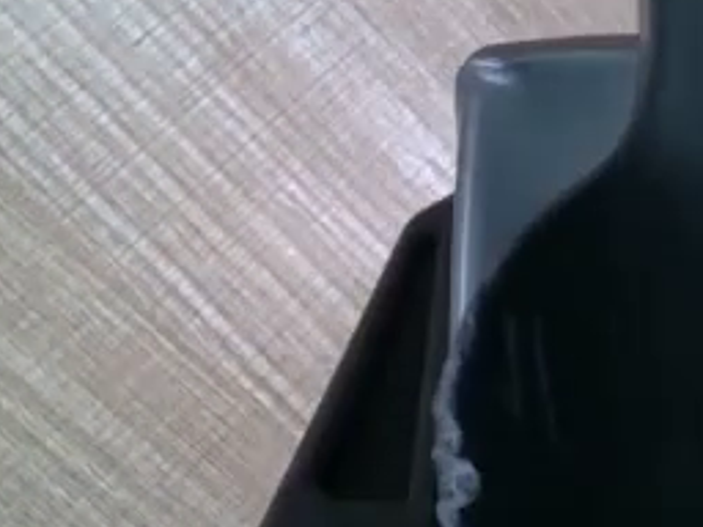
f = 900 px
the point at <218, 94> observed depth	21.5 centimeters
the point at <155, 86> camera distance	21.4 centimeters
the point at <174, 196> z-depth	21.1 centimeters
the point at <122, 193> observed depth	21.0 centimeters
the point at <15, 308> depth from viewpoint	20.5 centimeters
